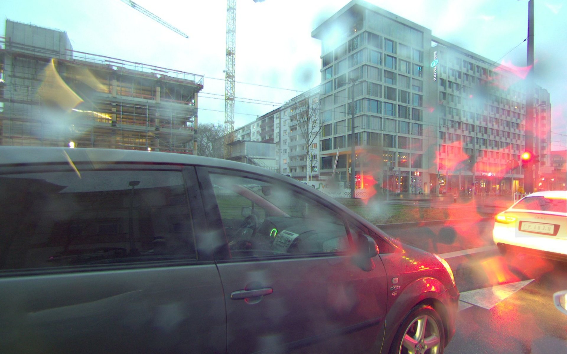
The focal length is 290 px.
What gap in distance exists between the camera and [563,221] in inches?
192

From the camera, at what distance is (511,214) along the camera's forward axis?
5509mm

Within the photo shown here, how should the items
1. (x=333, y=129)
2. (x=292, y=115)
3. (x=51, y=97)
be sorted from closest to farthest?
(x=292, y=115) → (x=51, y=97) → (x=333, y=129)

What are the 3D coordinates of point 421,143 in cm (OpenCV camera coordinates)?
(2972, -752, 6369)

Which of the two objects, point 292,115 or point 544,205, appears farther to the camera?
point 292,115

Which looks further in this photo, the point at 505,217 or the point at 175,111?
the point at 175,111

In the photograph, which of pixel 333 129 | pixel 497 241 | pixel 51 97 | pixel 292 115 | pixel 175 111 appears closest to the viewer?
pixel 497 241

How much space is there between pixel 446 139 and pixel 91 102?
66721 millimetres

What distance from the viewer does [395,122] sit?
195 feet

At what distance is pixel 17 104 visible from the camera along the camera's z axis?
34174mm

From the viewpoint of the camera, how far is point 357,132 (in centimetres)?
5635

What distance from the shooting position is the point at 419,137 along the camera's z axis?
63815 millimetres

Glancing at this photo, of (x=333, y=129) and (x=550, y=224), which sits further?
(x=333, y=129)

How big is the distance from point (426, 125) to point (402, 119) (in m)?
7.28

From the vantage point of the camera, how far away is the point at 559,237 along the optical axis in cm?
487

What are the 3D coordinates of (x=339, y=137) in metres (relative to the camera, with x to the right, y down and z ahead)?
(11.25, -8.55, 61.27)

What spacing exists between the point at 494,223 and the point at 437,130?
65.2 metres

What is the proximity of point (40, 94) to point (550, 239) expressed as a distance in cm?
4035

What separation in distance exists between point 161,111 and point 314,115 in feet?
134

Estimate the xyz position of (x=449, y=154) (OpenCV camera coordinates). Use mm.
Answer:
(37189, -5334, 65823)

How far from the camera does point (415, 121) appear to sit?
6335 centimetres

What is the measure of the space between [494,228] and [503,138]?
91349 mm

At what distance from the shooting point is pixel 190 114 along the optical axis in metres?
42.1
